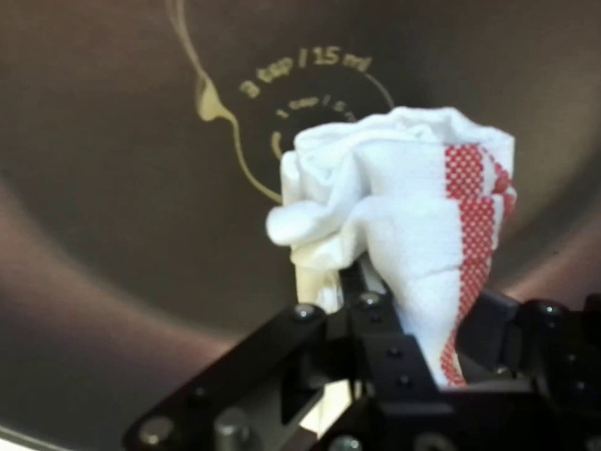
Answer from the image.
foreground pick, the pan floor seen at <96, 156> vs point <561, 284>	pan floor seen at <96, 156>
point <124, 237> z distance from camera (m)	0.194
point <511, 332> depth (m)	0.104
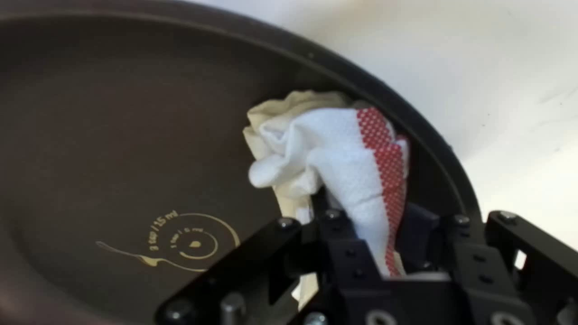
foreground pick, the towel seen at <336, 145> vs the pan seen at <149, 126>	towel
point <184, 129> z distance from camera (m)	0.170
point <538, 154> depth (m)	0.196
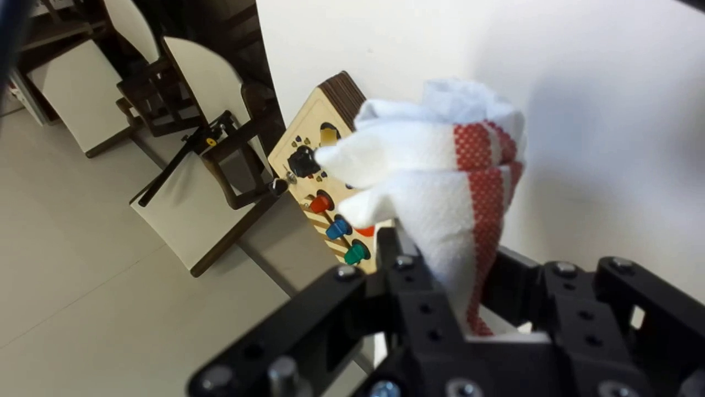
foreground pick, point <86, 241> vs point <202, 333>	point <202, 333>
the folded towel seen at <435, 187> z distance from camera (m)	0.128
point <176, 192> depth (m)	1.615
